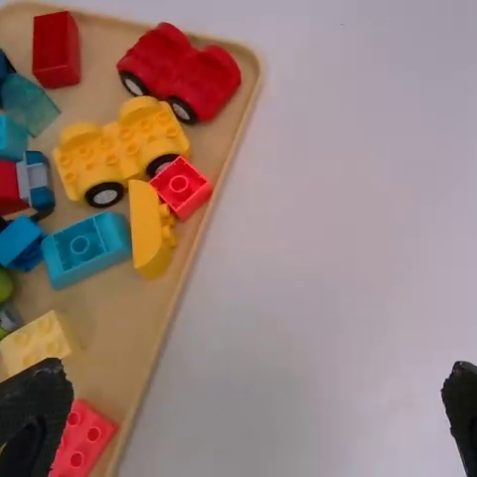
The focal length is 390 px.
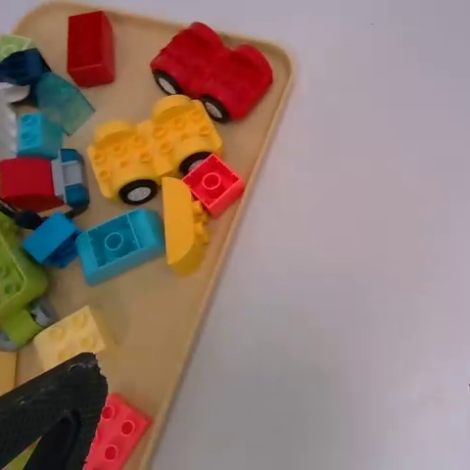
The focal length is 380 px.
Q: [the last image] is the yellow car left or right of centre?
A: left
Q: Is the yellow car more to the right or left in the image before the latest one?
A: left
